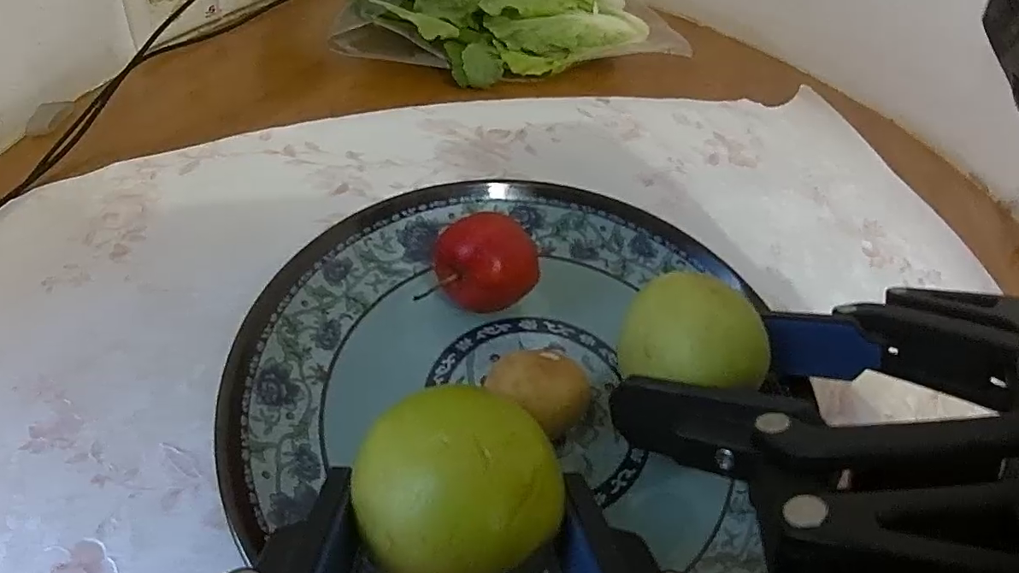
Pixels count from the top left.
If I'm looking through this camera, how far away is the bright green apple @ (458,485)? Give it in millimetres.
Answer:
approx. 92 mm
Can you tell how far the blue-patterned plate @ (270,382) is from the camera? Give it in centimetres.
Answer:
approx. 14.0 cm
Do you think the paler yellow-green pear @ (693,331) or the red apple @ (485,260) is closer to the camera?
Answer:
the paler yellow-green pear
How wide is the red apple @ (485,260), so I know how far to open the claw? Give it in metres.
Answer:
approx. 0.031 m
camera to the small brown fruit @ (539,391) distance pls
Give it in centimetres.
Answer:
approx. 12.6 cm
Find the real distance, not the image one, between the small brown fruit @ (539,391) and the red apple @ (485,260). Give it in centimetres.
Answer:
approx. 4.4 cm
